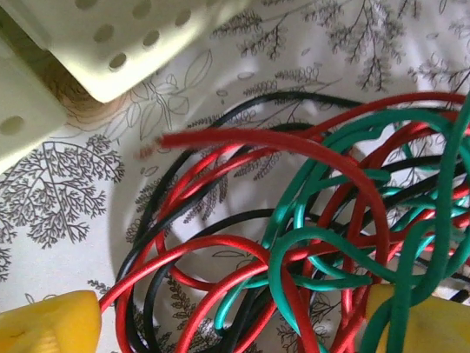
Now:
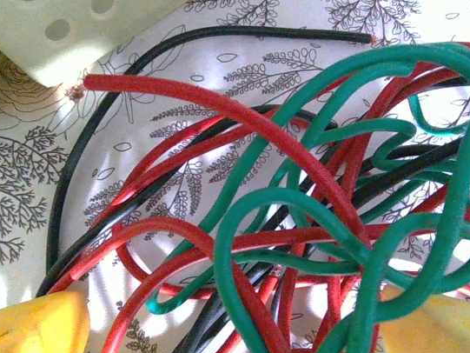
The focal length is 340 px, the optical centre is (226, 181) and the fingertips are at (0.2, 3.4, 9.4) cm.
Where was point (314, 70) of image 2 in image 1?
[316, 86]
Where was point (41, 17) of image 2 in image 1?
[107, 53]
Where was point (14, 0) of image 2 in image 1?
[90, 41]
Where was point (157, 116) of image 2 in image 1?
[191, 124]
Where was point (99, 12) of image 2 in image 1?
[147, 46]
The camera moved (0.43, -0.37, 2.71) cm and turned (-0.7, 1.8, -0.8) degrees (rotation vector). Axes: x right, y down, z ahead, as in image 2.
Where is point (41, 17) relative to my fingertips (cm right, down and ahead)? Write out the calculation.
Same point in image 1: (107, 53)
Lens distortion: small
With the camera's turn undone = (107, 53) rotated by (0.7, -1.8, 0.8) degrees = (96, 45)
Parallax in x = 96 - 41 = 55 px
Pixels from centre = 96 - 226 = -130 px
Depth = (focal length * move right - pixels from centre * move ahead) / parallax = (340 * 0.43 - (-130) * 2.71) / 55 = (146.2 - (-352.3)) / 55 = 498.5 / 55 = 9.1 cm
Right of the camera = (x - centre x) * depth / focal length = (41 - 226) * 9.1 / 340 = -5.0 cm
Down from the camera = (y - centre y) * depth / focal length = (17 - 181) * 9.1 / 340 = -4.4 cm
From the fingertips = (right, down, depth) - fingertips = (-5.0, -4.4, 9.1) - (0.2, 3.4, 9.4) = (-5.2, -7.8, -0.3) cm
Would closing now pinch that exact spot? no
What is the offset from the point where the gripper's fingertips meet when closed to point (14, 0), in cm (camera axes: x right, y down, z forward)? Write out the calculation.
Same point in image 1: (90, 41)
Lens distortion: small
With the camera's turn undone = (90, 41) rotated by (0.7, -1.8, 0.8) degrees = (79, 32)
Parallax in x = 79 - 14 = 65 px
Pixels from centre = 79 - 226 = -147 px
Depth = (focal length * move right - pixels from centre * move ahead) / parallax = (340 * 0.43 - (-147) * 2.71) / 65 = (146.2 - (-398.37)) / 65 = 544.57 / 65 = 8.4 cm
Right of the camera = (x - centre x) * depth / focal length = (14 - 226) * 8.4 / 340 = -5.2 cm
Down from the camera = (y - centre y) * depth / focal length = (0 - 181) * 8.4 / 340 = -4.5 cm
From the fingertips = (right, down, depth) - fingertips = (-5.2, -4.5, 8.4) - (0.2, 3.4, 9.4) = (-5.4, -7.9, -1.0) cm
Would closing now pinch that exact spot? no
